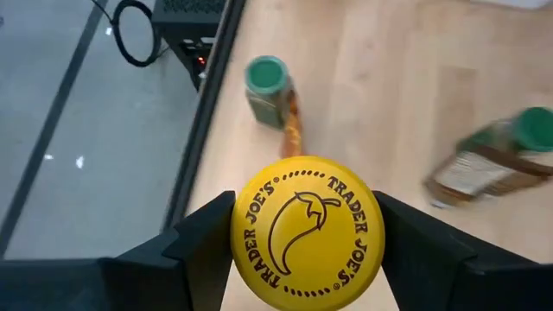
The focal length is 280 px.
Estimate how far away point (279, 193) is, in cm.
8.5
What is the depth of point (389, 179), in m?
0.359
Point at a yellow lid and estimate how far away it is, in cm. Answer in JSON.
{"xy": [308, 225], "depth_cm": 8.2}
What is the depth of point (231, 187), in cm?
37.3
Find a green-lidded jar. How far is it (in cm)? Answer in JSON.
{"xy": [270, 87], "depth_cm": 28.7}
